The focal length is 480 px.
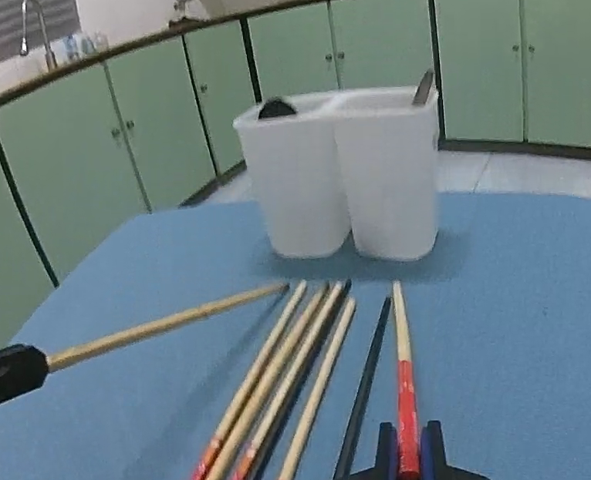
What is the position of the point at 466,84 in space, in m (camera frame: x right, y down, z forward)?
(0.681, -0.679, 1.836)

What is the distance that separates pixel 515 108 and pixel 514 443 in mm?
1881

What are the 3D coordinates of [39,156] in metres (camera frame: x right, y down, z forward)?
(-0.865, -0.301, 1.405)

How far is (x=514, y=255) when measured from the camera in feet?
1.11

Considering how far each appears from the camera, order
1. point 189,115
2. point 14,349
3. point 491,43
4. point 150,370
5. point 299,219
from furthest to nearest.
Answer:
point 189,115, point 491,43, point 299,219, point 150,370, point 14,349

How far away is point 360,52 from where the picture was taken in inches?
79.00

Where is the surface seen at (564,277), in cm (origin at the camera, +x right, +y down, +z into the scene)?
(19.1, 2.3, 29.9)

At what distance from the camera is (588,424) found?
0.19 m

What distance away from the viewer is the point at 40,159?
140.6cm

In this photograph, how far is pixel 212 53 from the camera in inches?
81.50

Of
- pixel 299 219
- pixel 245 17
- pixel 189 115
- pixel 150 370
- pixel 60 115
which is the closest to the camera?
pixel 150 370

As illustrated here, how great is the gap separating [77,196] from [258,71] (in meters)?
1.18

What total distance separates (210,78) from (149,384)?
6.489ft

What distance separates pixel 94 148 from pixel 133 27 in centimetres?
105.4

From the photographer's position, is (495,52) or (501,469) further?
(495,52)

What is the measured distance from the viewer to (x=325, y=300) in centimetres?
33.9

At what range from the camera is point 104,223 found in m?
1.65

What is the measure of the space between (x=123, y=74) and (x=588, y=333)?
1.79 meters

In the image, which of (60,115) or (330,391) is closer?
(330,391)

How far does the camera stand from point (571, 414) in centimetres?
19.9

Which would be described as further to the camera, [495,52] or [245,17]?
[245,17]

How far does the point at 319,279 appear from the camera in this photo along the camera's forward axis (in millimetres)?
367

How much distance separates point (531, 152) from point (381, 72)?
74.8 cm
